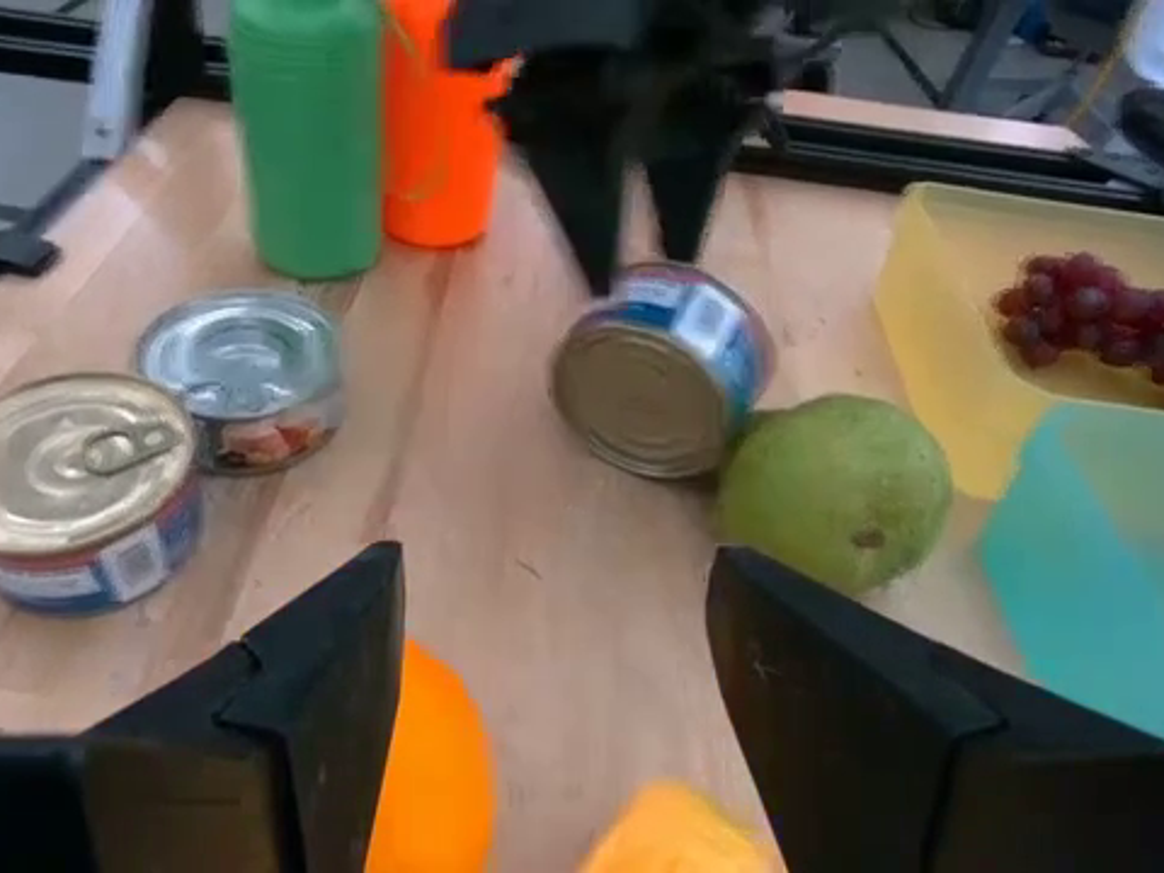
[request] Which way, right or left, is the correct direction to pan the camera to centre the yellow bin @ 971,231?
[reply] right
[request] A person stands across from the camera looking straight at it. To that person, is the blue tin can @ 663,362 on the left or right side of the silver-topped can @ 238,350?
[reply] left
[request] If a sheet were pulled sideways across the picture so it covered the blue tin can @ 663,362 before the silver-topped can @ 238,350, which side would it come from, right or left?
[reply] right
